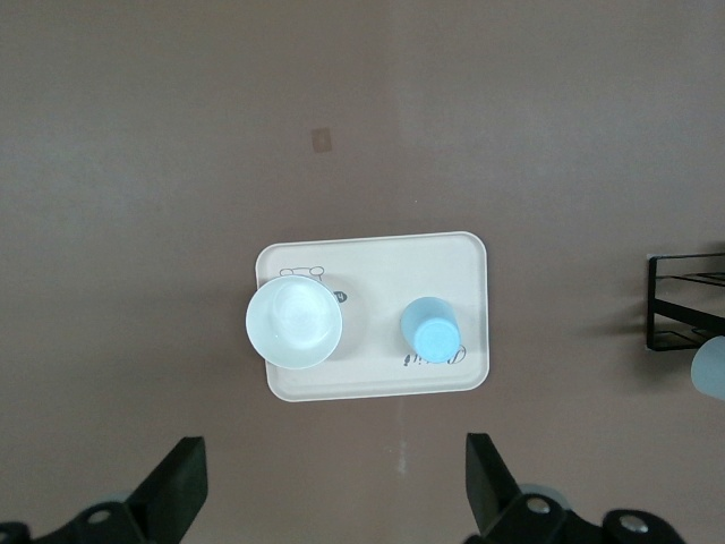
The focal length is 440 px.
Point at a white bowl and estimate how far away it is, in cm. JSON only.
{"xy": [292, 312], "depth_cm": 57.8}
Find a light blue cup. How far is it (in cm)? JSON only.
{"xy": [428, 325], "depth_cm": 51.0}
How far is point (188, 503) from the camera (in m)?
0.136
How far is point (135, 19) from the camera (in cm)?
53.9
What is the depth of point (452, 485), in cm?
63.5
